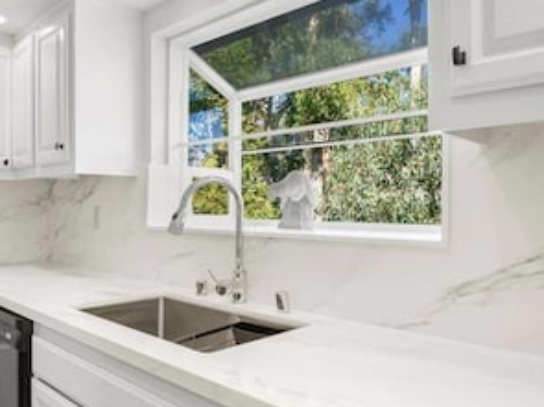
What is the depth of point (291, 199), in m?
1.85
